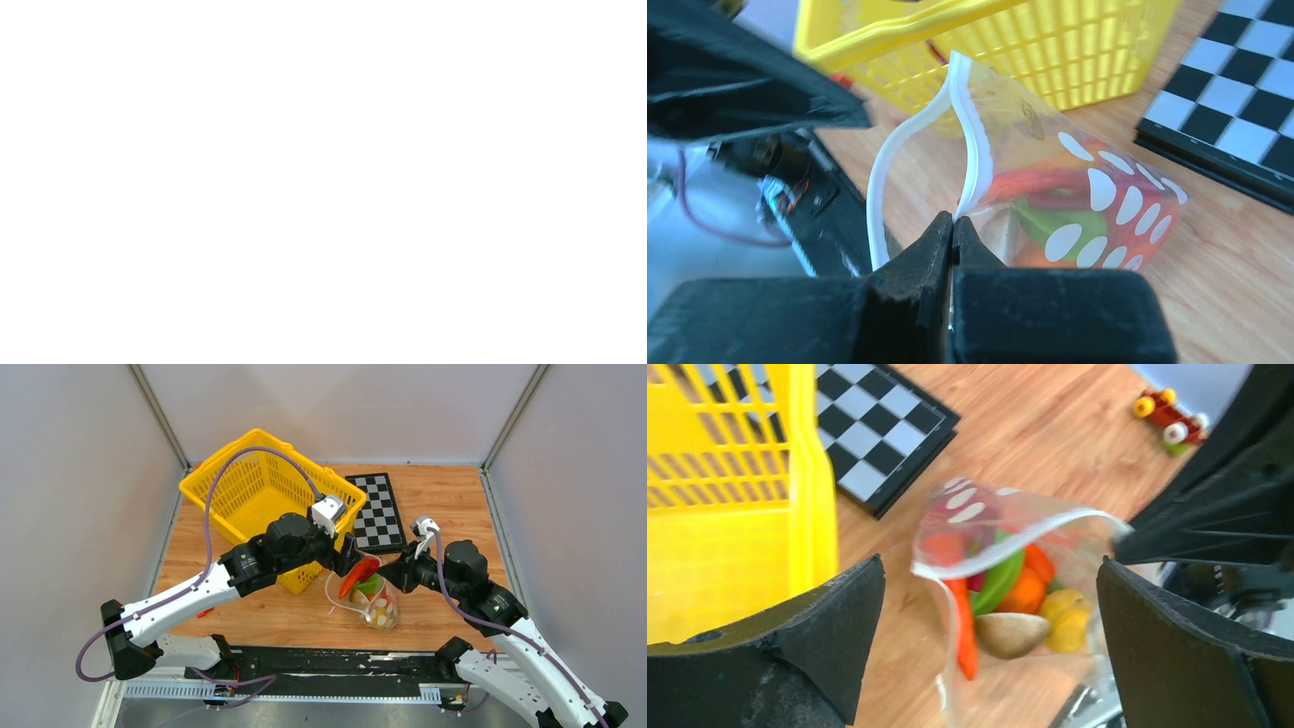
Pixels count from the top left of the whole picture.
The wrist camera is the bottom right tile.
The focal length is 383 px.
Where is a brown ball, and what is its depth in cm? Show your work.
Pixel: (1008, 632)
Edges: (1012, 612), (1012, 658)
Span in the image = 658 - 612 = 46 px
Actual span: about 4.1 cm
Depth = focal length * actual span / span in the image = 383 * 4.1 / 46 = 34.1 cm
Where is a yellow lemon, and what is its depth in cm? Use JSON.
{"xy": [1068, 615], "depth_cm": 35.3}
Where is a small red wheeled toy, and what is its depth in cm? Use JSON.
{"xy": [1167, 415], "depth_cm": 55.3}
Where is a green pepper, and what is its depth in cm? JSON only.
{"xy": [998, 583], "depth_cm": 33.4}
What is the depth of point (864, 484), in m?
0.41
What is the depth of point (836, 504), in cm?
43.3
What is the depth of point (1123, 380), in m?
0.60
